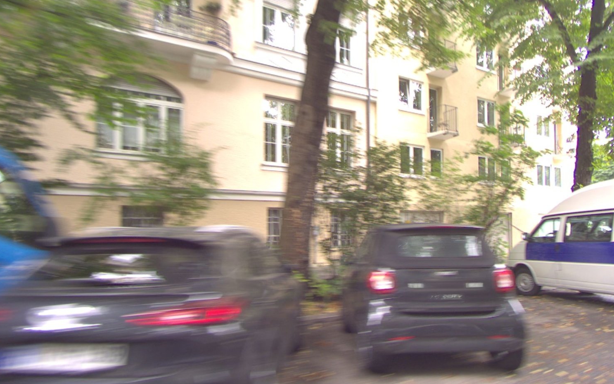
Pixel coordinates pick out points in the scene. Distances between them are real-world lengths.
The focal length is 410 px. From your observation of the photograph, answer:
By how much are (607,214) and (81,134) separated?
485 inches

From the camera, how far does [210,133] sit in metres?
13.1

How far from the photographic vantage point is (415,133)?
18.3 metres

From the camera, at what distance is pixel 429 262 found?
4170 mm

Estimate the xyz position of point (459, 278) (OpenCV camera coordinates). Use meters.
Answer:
(1.46, 0.80, 3.92)

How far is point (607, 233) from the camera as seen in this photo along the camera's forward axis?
753 centimetres

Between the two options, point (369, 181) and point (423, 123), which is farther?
point (423, 123)

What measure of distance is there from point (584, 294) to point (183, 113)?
11.5 metres

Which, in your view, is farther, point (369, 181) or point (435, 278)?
point (369, 181)

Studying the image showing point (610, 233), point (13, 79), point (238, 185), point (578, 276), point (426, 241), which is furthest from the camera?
point (238, 185)

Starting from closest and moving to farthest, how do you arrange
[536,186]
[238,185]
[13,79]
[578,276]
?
1. [13,79]
2. [578,276]
3. [238,185]
4. [536,186]

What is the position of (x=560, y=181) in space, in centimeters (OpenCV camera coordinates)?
(1542, -58, 2527)

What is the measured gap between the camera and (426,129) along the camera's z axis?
731 inches

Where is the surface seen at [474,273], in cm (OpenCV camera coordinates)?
(166, 78, 405)

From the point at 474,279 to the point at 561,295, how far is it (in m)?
6.35

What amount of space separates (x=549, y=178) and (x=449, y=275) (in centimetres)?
2432

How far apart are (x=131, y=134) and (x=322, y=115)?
7.12 meters

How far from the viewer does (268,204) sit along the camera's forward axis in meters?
14.2

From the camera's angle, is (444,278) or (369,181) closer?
(444,278)

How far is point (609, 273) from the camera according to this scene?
24.5ft

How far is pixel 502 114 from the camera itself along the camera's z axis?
417 inches

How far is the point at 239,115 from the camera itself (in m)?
13.7

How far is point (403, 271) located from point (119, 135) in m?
10.6
